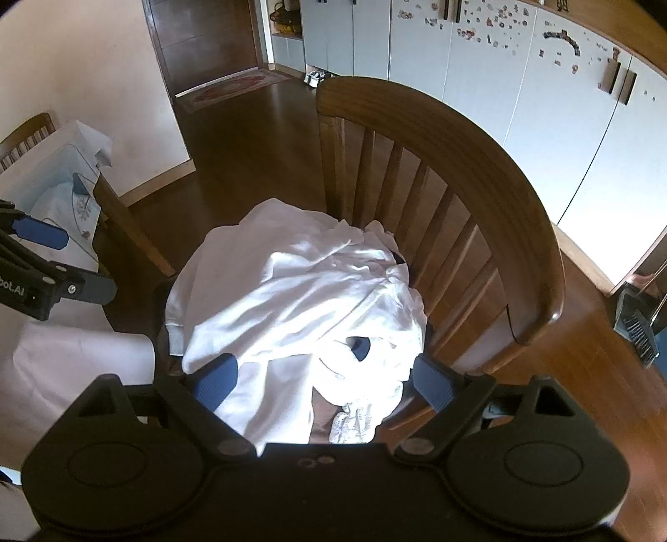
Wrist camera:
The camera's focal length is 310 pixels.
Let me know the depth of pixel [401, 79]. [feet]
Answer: 4.7 feet.
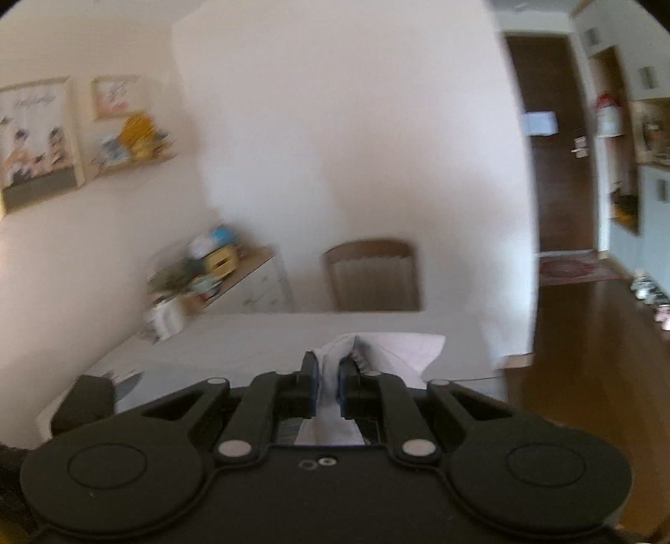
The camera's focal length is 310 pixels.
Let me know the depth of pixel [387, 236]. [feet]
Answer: 4.5 feet.
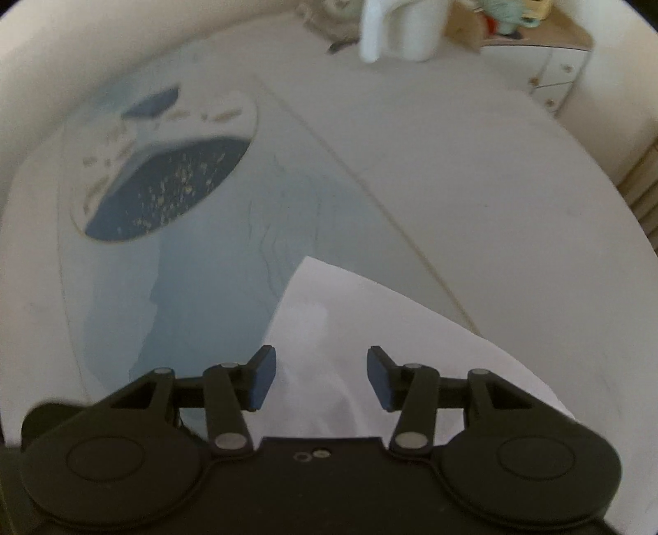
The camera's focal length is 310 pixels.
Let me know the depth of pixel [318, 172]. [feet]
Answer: 0.7 feet.
